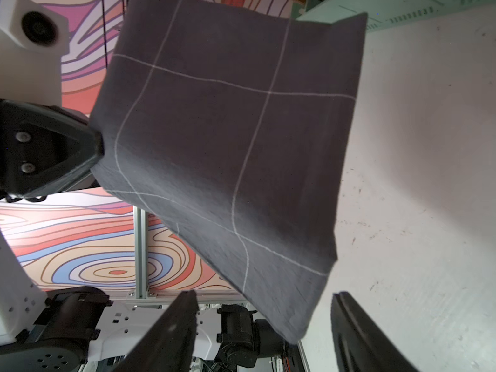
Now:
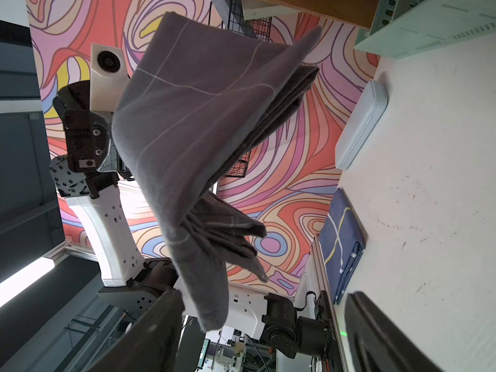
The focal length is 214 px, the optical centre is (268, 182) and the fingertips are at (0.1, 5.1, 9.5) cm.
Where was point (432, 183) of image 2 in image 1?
[377, 178]
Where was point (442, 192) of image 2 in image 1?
[388, 188]
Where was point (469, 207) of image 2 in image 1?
[416, 205]
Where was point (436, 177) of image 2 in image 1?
[381, 171]
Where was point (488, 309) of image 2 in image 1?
[442, 310]
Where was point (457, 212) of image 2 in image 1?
[405, 209]
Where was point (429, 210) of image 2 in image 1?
[376, 205]
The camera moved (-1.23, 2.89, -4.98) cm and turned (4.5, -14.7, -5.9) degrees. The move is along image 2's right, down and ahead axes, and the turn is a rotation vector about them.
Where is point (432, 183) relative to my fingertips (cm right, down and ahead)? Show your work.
Same point in image 1: (377, 178)
Lens distortion: small
Without the rotation = (377, 178) rotated by (-4.5, 14.7, 5.9) degrees = (458, 212)
Shift in y = 212 - 183 = 29 px
Pixels from centre = 212 - 182 = 30 px
Depth = (focal length * move down - pixels from centre * move ahead) / shift = (214 * 2.89 - 30 * (-4.98)) / 29 = (618.46 - (-149.4)) / 29 = 767.86 / 29 = 26.5 cm
Right of the camera: about 20.5 cm
Down from the camera: about 0.1 cm
From the fingertips = (right, down, depth) - fingertips = (20.5, 0.1, 26.5) - (0.1, 5.1, 9.5) = (20.4, -5.0, 17.0) cm
Between the fingers? no
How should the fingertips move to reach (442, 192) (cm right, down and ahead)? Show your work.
Same point in image 1: (388, 188)
Lens distortion: small
Without the rotation = (388, 188) rotated by (-4.5, 14.7, 5.9) degrees = (473, 226)
Shift in y = 226 - 192 = 34 px
Pixels from centre = 226 - 182 = 44 px
Depth = (focal length * move down - pixels from centre * move ahead) / shift = (214 * 2.89 - 44 * (-4.98)) / 34 = (618.46 - (-219.12)) / 34 = 837.58 / 34 = 24.6 cm
Right of the camera = (x - centre x) * depth / focal length = (442 - 268) * 24.6 / 214 = 20.0 cm
Down from the camera = (y - centre y) * depth / focal length = (192 - 182) * 24.6 / 214 = 1.1 cm
From the fingertips = (right, down, depth) - fingertips = (20.0, 1.1, 24.6) - (0.1, 5.1, 9.5) = (19.9, -4.0, 15.1) cm
Between the fingers? no
